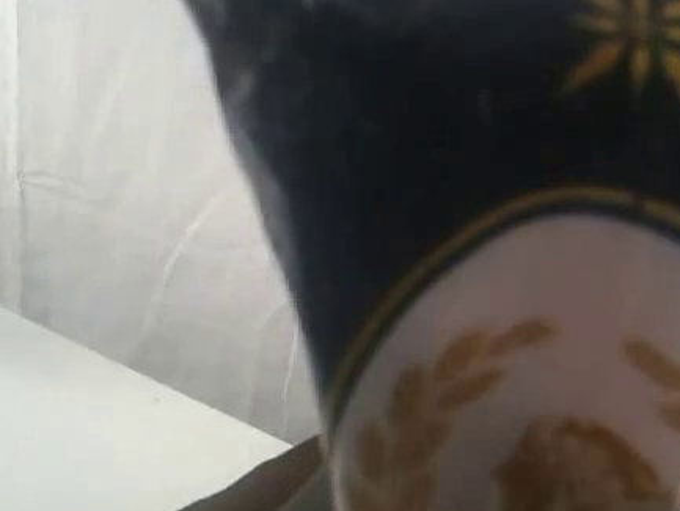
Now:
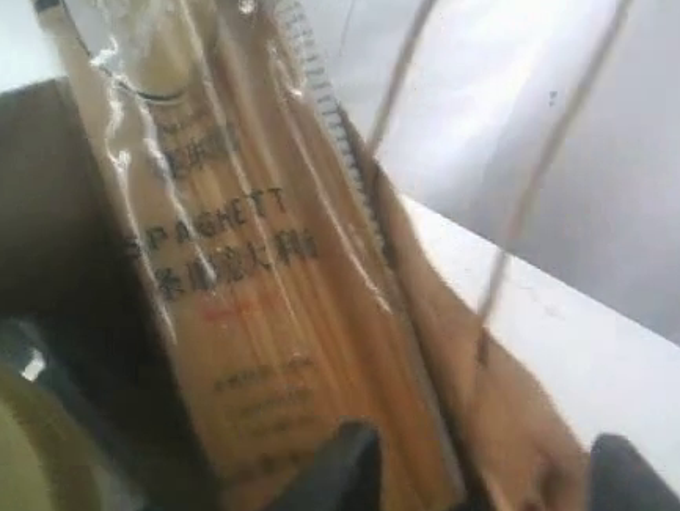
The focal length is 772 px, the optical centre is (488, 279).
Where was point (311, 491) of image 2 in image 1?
on the gripper
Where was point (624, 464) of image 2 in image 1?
on the gripper
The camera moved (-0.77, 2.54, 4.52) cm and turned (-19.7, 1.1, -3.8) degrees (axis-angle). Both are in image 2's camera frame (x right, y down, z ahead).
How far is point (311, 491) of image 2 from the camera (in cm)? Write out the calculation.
Same point in image 1: it moves with the camera, so can't triangulate
Estimated depth ≈ 9.1 cm
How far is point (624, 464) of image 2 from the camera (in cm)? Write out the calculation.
Same point in image 1: it moves with the camera, so can't triangulate
Estimated depth ≈ 10.5 cm
